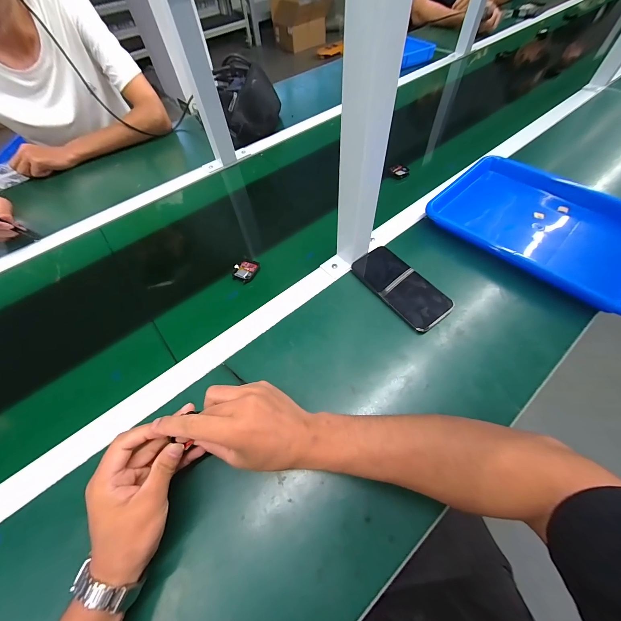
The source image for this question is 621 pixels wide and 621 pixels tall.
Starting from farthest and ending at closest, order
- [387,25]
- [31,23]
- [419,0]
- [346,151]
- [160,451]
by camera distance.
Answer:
[419,0] > [31,23] > [346,151] > [160,451] > [387,25]

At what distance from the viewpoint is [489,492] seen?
229mm

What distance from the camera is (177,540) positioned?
0.887 ft

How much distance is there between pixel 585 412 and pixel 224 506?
3.396 ft

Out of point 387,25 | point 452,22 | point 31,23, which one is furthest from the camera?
point 452,22

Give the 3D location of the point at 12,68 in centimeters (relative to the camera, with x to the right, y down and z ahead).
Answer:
(-66.7, -54.1, 59.5)

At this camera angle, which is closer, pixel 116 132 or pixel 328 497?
pixel 328 497

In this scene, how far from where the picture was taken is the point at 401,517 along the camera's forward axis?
0.27 m

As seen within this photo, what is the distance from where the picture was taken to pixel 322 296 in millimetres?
423

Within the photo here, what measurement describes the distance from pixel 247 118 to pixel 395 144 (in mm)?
1261

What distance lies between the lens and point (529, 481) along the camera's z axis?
22.4 centimetres

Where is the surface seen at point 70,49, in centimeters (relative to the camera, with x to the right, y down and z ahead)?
(-55.4, -60.3, 61.3)

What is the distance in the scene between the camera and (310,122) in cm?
68.9

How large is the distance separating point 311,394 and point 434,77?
171.1cm

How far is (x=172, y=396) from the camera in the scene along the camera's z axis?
35.4 cm

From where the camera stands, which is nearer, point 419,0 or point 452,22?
point 452,22

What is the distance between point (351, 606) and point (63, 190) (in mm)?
1002

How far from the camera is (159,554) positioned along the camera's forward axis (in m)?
0.26

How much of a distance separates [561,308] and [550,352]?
0.249ft

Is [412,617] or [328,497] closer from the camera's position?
[328,497]

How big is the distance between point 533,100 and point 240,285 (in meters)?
1.01

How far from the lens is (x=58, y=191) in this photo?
68.7 cm

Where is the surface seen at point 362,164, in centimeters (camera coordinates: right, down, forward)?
(6.0, -16.9, 30.8)
